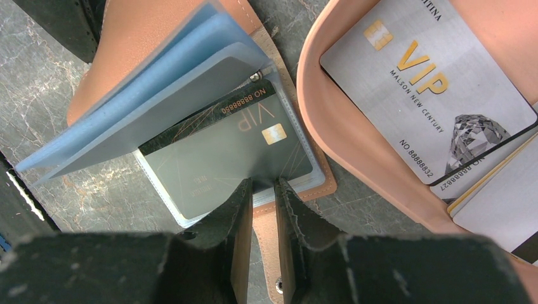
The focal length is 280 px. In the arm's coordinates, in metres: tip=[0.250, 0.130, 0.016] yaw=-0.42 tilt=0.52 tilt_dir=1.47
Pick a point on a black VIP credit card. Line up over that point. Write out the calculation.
Black VIP credit card: pixel (234, 142)
Spot straight below the gripper: (266, 178)
Error right in the image ≈ -0.016 m
Error up in the image ≈ 0.022 m
Image right, in the arm's axes = (cos(yaw), sin(yaw)) = (cos(-0.42), sin(-0.42)) = (0.913, -0.408)
Image up, in the arm's axes = (-sin(yaw), cos(yaw)) = (0.408, 0.913)
Move = error right × image right + error up × image up = -0.016 × (0.913, -0.408) + 0.022 × (0.408, 0.913) = (-0.006, 0.027) m
New position = tip + move = (0.250, 0.130) + (-0.006, 0.027) = (0.244, 0.157) m
Distance to move = √((-0.006)² + 0.027²) = 0.028 m
Lined up before moving (within 0.02 m)? 0.028 ≥ 0.02, so no
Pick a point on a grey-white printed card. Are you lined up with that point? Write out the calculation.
Grey-white printed card: pixel (410, 63)
Spot straight below the gripper: (266, 178)
Error right in the image ≈ 0.065 m
Error up in the image ≈ 0.063 m
Image right, in the arm's axes = (cos(yaw), sin(yaw)) = (cos(-0.42), sin(-0.42)) = (0.913, -0.408)
Image up, in the arm's axes = (-sin(yaw), cos(yaw)) = (0.408, 0.913)
Move = error right × image right + error up × image up = 0.065 × (0.913, -0.408) + 0.063 × (0.408, 0.913) = (0.085, 0.031) m
New position = tip + move = (0.250, 0.130) + (0.085, 0.031) = (0.335, 0.161) m
Distance to move = √(0.085² + 0.031²) = 0.090 m
Lined up (within 0.02 m)? 0.090 ≥ 0.02, so no
